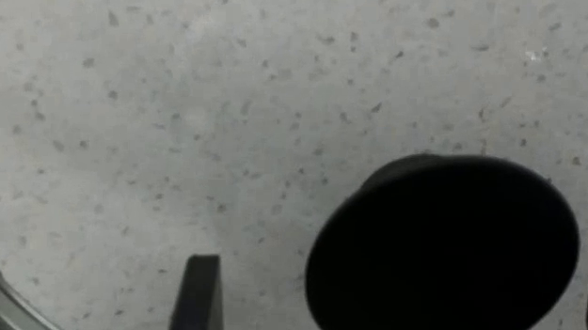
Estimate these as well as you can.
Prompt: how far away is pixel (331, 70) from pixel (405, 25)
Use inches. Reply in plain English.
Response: A string stretched from pixel (405, 25) to pixel (331, 70) would measure 0.9 inches.

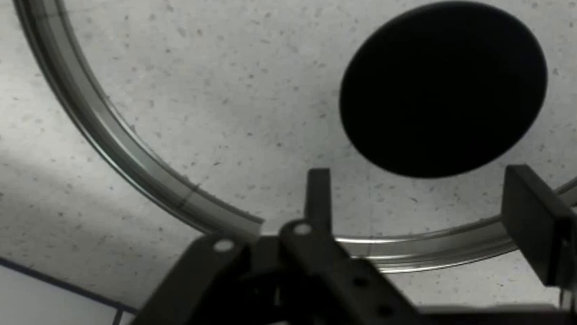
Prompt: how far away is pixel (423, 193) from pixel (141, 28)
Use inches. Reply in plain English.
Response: A string stretched from pixel (141, 28) to pixel (423, 193) would measure 6.0 inches.

